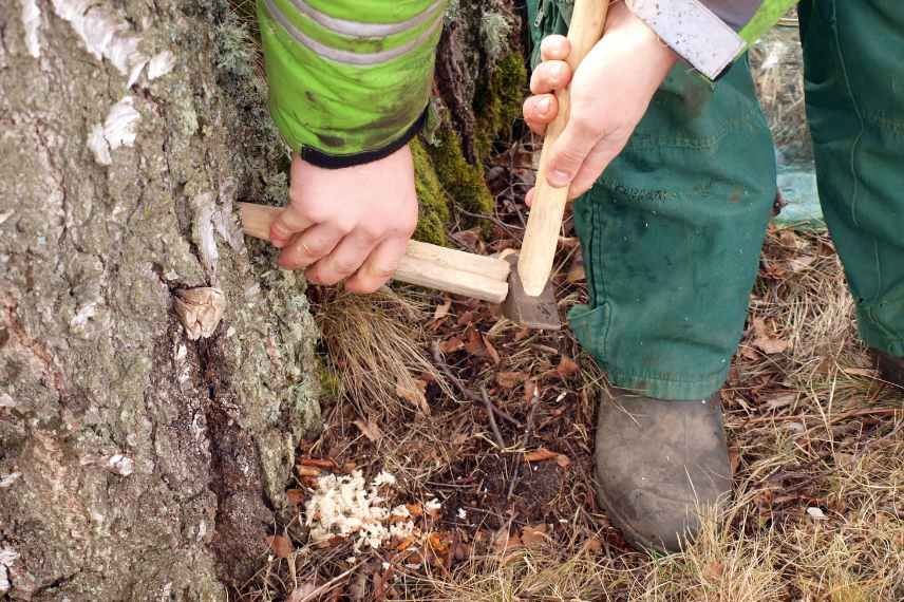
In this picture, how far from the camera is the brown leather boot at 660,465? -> About 104 centimeters.
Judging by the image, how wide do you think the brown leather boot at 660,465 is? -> About 12 centimeters.
